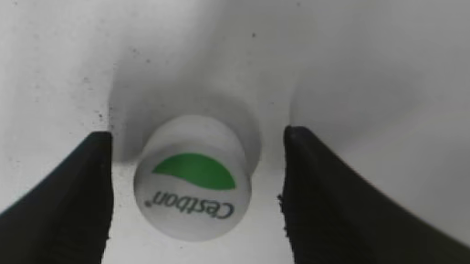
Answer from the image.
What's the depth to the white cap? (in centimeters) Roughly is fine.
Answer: Estimated at 11 cm.
